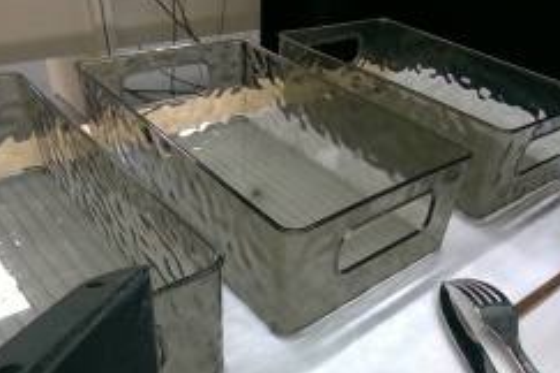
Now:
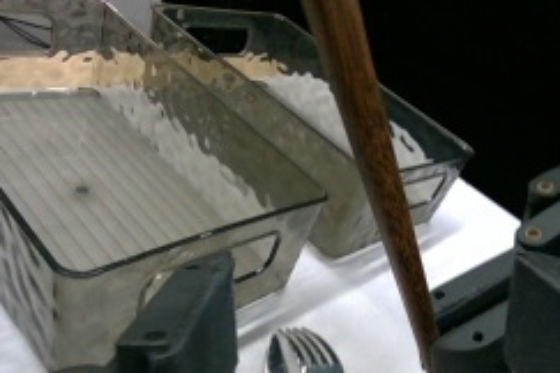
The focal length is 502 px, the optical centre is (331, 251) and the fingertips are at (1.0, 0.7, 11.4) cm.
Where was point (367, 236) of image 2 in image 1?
[506, 194]
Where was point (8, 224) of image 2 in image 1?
[230, 208]
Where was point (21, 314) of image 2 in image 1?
[244, 285]
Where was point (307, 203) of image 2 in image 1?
[454, 162]
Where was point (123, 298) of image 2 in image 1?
[325, 255]
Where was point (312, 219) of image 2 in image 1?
[460, 177]
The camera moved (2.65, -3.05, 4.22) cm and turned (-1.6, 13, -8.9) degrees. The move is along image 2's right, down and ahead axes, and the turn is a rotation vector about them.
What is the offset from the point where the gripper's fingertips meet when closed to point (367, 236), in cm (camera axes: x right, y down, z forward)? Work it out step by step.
Match in image 1: (506, 194)
Lens distortion: small
With the camera's turn undone = (506, 194) rotated by (1.6, -13, 8.9) degrees = (394, 201)
Parallax in y = 201 − 236 = -35 px
Pixels from centre = 201 − 251 = -50 px
Depth = (focal length × move down − pixels from centre × move ahead) / parallax = (502 × (-3.05) − (-50) × 4.22) / (-35) = (-1531.1 − (-211)) / (-35) = -1320.1 / (-35) = 37.7 cm
Right of the camera = (x − centre x) × depth / focal length = (367 − 331) × 37.7 / 502 = 2.7 cm
Down from the camera = (y − centre y) × depth / focal length = (236 − 251) × 37.7 / 502 = -1.1 cm
Offset = (right, down, depth) − fingertips = (2.7, -1.1, 37.7) − (1.0, 0.7, 11.4) = (1.7, -1.8, 26.3) cm
Would closing now pinch that exact spot? no
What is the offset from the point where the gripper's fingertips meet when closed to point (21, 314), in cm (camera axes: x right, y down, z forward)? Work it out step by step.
Match in image 1: (244, 285)
Lens distortion: small
With the camera's turn undone = (244, 285) rotated by (1.6, -13, 8.9) degrees = (117, 249)
Parallax in x = 117 − 21 = 96 px
Pixels from centre = 117 − 331 = -214 px
Depth = (focal length × move right − pixels from centre × move ahead) / parallax = (502 × 2.65 − (-214) × 4.22) / 96 = (1330.3 − (-903.08)) / 96 = 2233.38 / 96 = 23.3 cm
Right of the camera ≈ -14.6 cm
Down from the camera ≈ 2.9 cm
Offset = (right, down, depth) − fingertips = (-14.6, 2.9, 23.3) − (1.0, 0.7, 11.4) = (-15.6, 2.2, 11.9) cm
Would closing now pinch that exact spot? no
